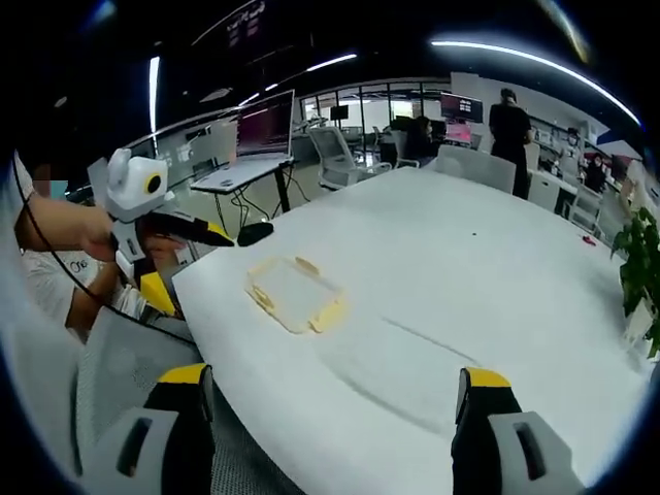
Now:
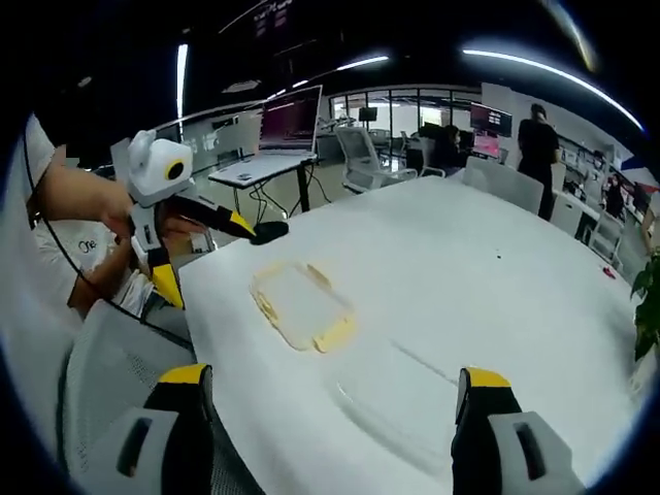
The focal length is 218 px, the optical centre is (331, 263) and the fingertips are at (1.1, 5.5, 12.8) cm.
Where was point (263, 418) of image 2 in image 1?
[270, 399]
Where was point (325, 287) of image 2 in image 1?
[314, 275]
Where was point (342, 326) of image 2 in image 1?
[334, 307]
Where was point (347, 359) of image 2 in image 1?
[342, 336]
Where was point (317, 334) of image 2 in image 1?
[312, 317]
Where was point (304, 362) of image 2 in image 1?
[302, 343]
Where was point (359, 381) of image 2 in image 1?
[356, 354]
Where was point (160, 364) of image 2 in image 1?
[163, 363]
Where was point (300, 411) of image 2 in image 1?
[305, 388]
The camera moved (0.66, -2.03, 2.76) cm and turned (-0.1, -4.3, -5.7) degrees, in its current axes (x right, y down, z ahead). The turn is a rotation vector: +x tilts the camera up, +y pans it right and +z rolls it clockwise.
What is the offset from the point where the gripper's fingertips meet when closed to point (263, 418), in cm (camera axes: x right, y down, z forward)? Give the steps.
Match in image 1: (270, 399)
Lens distortion: too large to triangulate
Estimated depth ≈ 19.1 cm
Right of the camera ≈ -7.6 cm
Down from the camera ≈ 17.4 cm
From the fingertips = (right, down, depth) - fingertips = (-7.6, 17.4, 19.1) - (1.1, 5.5, 12.8) = (-8.7, 11.9, 6.3) cm
Would closing now pinch that exact spot? no
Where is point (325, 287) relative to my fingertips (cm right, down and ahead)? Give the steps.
Match in image 1: (314, 275)
Lens distortion: small
Without the rotation = (314, 275) rotated by (0.1, 4.3, 5.7) degrees = (329, 274)
Disparity in y = 274 - 287 = -13 px
Pixels from centre = 274 - 263 = 11 px
Depth = (focal length × move down - pixels from centre × move ahead) / disparity = (218 × (-2.03) - 11 × 2.76) / (-13) = (-442.54 - 30.36) / (-13) = -472.9 / (-13) = 36.4 cm
Right of the camera = (x - centre x) × depth / focal length = (325 - 331) × 36.4 / 218 = -1.0 cm
Down from the camera = (y - centre y) × depth / focal length = (287 - 263) × 36.4 / 218 = 4.0 cm
From the fingertips = (right, down, depth) - fingertips = (-1.0, 4.0, 36.4) - (1.1, 5.5, 12.8) = (-2.1, -1.5, 23.6) cm
Would closing now pinch that exact spot? no
